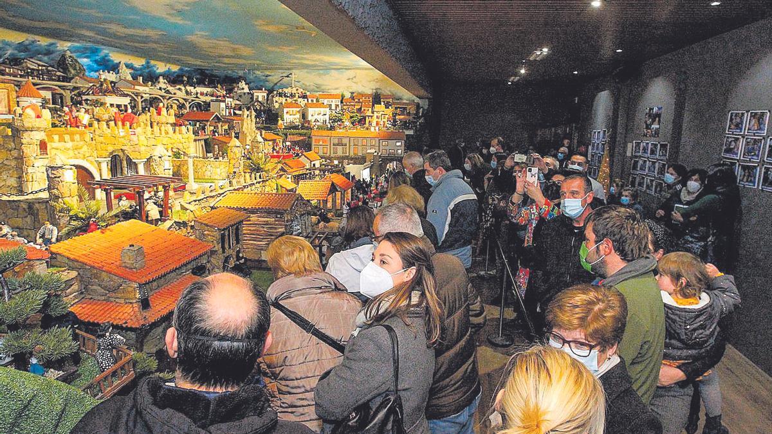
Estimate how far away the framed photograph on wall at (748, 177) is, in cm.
557.4
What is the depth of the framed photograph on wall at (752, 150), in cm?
548.8
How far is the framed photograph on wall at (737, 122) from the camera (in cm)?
588.1
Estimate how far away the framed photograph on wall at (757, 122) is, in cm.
540.2
